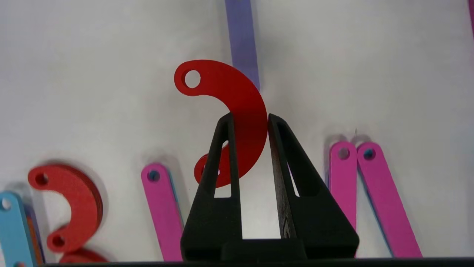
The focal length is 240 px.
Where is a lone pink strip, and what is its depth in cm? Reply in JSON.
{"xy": [163, 211], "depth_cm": 18.1}
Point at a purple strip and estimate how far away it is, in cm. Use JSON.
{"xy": [242, 41], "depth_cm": 17.3}
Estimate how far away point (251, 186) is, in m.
0.190
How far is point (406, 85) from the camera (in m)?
0.184
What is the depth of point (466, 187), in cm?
19.4
